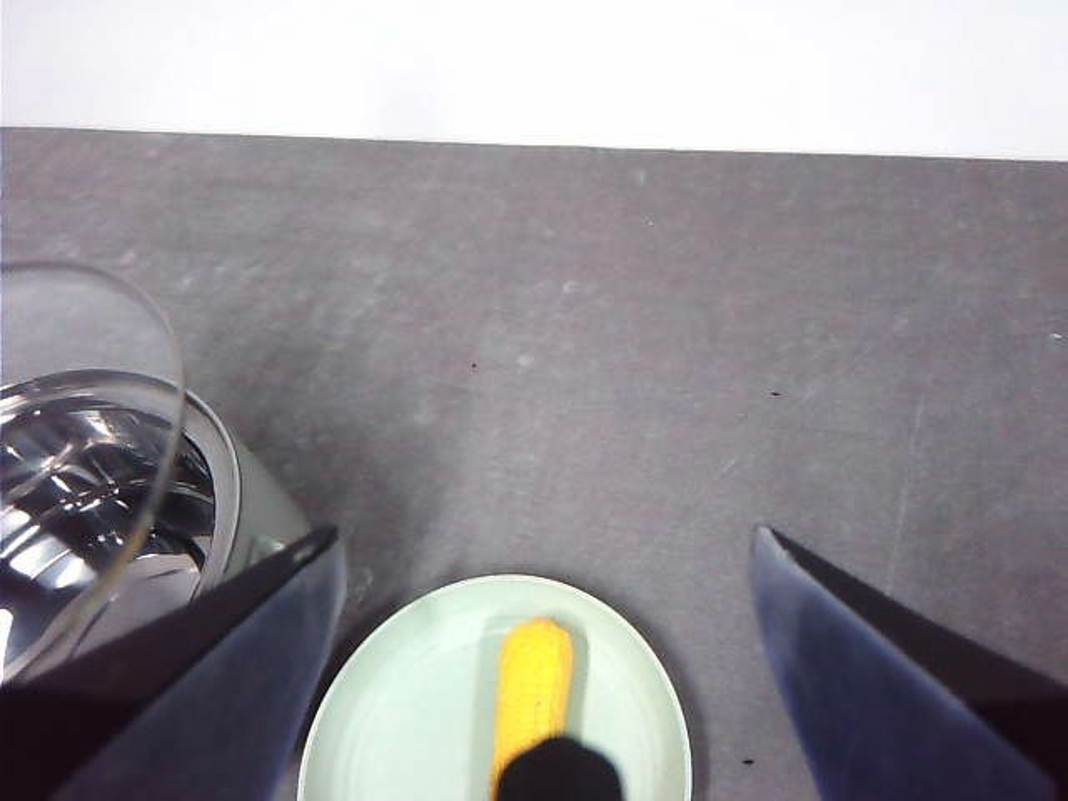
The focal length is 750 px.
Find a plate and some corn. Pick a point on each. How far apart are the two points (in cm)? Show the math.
Plate: at (403, 730), depth ≈ 41.1 cm
Corn: at (536, 651), depth ≈ 39.3 cm
Difference in the image plane ≈ 8.7 cm
Depth difference = 41.1 - 39.3 = 1.8 cm
Straight-line distance = √(difference in the image plane² + depth difference²) = √(8.7² + 1.8²) = 8.9 cm
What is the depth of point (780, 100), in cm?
65.5
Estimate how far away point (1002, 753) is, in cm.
6.9
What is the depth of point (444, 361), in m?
0.579
